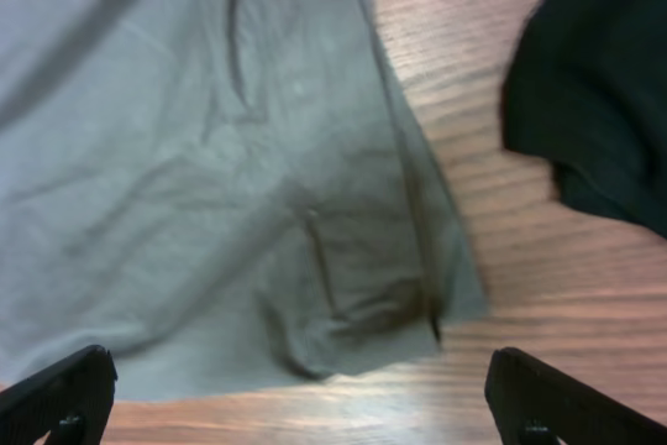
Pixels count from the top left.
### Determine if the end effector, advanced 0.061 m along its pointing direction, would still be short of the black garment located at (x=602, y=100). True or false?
true

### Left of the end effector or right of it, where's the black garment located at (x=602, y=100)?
right

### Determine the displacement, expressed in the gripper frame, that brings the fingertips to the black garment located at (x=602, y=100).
right: 0.125 m; up: 0.048 m; forward: 0.100 m

